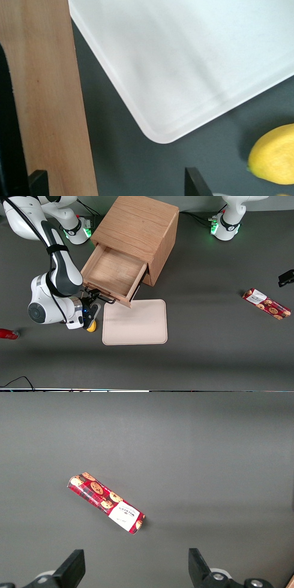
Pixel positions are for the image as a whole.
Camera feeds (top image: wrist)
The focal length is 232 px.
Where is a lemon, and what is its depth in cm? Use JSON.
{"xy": [285, 153], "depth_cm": 24.6}
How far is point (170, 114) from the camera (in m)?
0.335
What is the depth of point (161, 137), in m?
0.344
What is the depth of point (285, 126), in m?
0.259
